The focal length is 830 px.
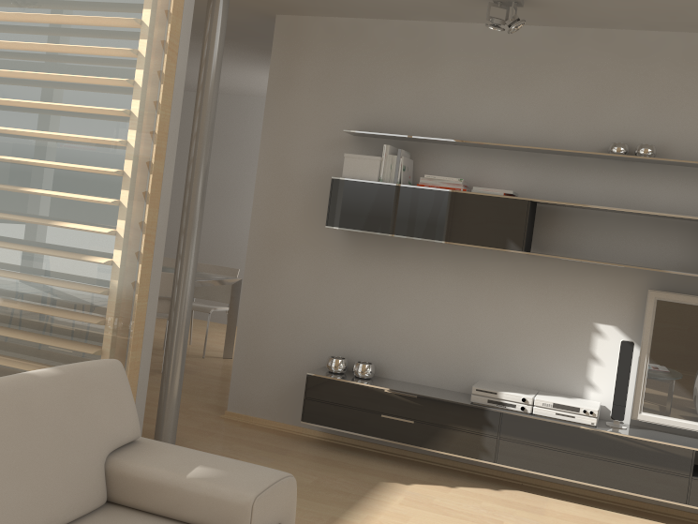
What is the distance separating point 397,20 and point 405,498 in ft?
9.41

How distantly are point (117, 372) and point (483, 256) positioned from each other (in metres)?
2.75

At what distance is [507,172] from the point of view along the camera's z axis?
4.97m

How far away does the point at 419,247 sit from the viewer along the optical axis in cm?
515

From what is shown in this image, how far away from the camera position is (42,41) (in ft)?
11.1

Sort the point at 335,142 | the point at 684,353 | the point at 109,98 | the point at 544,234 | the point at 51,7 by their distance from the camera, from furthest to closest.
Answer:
the point at 335,142 → the point at 544,234 → the point at 684,353 → the point at 109,98 → the point at 51,7

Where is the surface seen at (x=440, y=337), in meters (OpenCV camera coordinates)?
(0.56, 0.46, 5.11)

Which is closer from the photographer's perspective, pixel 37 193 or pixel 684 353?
pixel 37 193

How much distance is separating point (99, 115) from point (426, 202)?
75.7 inches

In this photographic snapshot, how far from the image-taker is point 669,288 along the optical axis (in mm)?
4674

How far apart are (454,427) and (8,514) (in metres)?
2.99

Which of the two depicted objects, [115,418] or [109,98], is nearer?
[115,418]

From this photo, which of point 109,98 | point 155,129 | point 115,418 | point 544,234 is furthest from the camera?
point 544,234

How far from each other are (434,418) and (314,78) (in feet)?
7.49

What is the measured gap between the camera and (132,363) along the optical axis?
4.35 meters

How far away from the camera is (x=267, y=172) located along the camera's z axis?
5.49 m

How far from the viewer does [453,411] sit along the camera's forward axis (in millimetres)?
4783

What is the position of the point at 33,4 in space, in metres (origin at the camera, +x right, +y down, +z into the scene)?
(-1.27, -1.03, 3.31)

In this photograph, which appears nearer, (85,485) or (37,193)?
(85,485)

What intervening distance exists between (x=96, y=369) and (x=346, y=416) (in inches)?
97.5

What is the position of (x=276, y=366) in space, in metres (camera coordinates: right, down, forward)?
(-0.47, 0.69, 5.47)

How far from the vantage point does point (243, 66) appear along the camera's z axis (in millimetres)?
7661

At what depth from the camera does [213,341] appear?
853 centimetres
